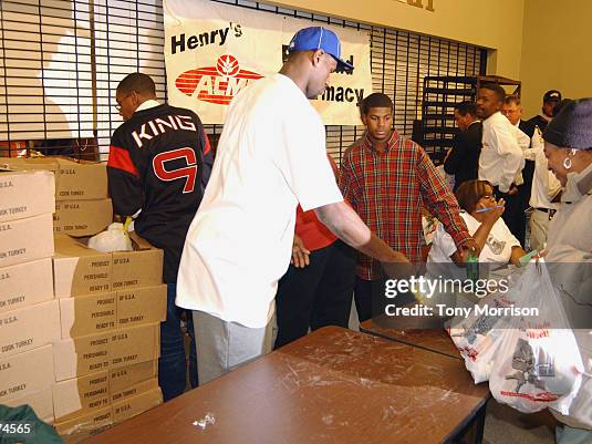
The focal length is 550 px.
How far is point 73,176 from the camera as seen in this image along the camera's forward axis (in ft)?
8.41

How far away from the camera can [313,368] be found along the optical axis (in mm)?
1501

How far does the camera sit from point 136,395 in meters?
2.57

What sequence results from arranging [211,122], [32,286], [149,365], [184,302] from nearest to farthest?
[184,302], [32,286], [149,365], [211,122]

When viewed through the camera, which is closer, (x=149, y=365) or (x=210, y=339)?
(x=210, y=339)

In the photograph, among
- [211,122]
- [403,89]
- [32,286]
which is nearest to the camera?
[32,286]

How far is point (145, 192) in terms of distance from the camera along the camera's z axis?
2522mm

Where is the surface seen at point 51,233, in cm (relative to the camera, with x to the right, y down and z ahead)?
(-97, 4, 222)

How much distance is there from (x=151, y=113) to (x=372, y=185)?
45.4 inches

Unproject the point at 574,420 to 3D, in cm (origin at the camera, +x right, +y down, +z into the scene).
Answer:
(79, 56, 155)

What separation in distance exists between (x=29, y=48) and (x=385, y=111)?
1859mm

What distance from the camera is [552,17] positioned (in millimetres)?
6493

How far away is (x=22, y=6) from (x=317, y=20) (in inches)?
83.8

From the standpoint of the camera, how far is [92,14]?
10.1 feet

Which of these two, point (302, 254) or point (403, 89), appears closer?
point (302, 254)

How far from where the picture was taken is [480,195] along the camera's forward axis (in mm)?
2919

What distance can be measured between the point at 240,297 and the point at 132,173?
1.13m

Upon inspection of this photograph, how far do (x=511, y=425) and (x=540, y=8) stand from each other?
5742 millimetres

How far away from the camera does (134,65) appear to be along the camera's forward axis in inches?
129

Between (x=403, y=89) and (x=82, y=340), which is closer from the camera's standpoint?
(x=82, y=340)

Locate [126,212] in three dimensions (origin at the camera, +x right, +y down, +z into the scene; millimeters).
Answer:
(-769, -45, 2528)

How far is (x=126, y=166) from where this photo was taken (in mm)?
2467

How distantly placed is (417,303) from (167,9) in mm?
2242
